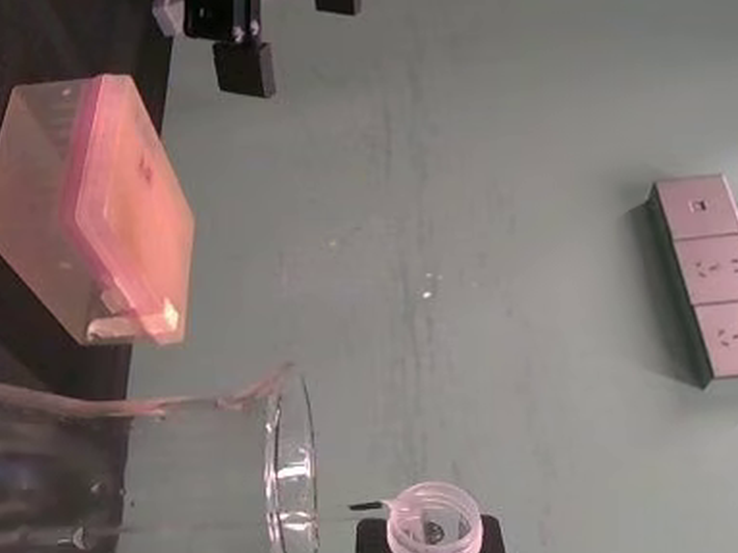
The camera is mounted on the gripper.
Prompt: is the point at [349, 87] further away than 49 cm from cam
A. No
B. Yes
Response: B

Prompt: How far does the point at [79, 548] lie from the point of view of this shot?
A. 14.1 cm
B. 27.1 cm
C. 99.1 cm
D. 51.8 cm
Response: A

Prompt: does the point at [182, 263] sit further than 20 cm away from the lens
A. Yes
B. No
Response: A

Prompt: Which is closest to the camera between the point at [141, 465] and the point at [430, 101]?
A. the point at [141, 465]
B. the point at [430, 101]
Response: A

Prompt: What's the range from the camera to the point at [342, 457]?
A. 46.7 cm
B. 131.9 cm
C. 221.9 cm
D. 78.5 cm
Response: D

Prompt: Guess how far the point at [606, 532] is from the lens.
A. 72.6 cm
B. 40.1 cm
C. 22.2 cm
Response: A

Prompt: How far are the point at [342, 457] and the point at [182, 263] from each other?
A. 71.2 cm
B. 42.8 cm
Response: B

